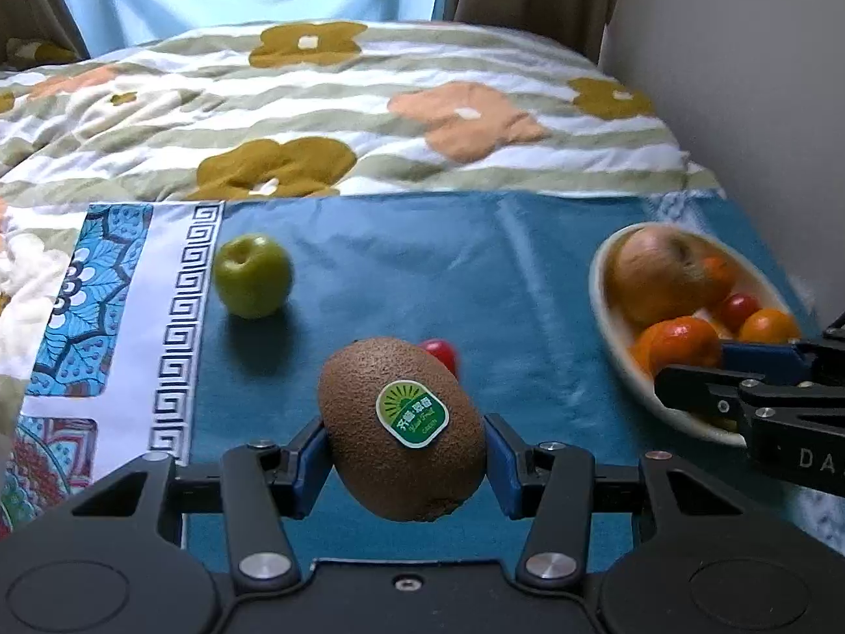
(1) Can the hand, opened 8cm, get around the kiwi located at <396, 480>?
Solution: yes
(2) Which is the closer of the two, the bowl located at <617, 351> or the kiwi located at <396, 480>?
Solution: kiwi
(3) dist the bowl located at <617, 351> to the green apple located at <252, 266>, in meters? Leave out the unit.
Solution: 0.231
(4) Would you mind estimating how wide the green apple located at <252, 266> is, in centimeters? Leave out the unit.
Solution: 5.0
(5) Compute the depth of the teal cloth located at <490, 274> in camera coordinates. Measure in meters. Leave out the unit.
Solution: 0.358
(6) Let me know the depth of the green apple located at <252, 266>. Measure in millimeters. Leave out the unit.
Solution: 285
